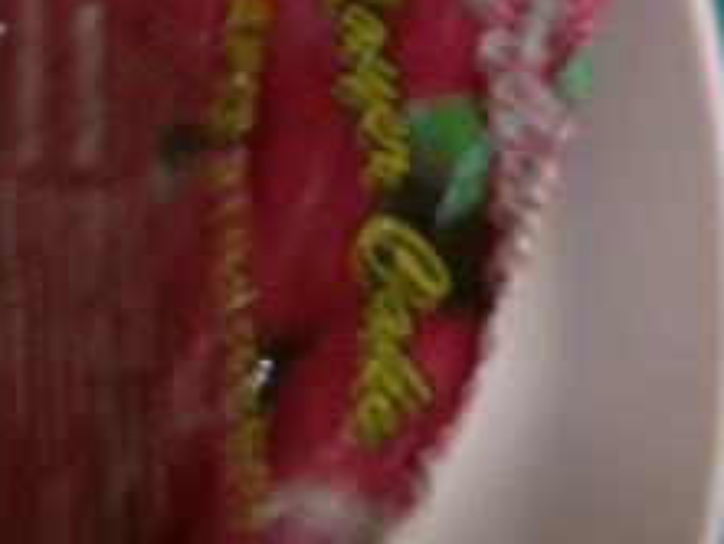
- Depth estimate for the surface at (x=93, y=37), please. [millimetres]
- 66 millimetres
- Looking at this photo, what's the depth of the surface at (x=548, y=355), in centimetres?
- 9.5 centimetres
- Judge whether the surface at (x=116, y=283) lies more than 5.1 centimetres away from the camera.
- yes
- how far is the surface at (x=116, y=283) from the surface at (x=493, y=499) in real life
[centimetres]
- 4.4 centimetres
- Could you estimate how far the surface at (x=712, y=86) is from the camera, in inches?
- 3.7 inches
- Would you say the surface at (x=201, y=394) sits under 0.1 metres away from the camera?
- yes
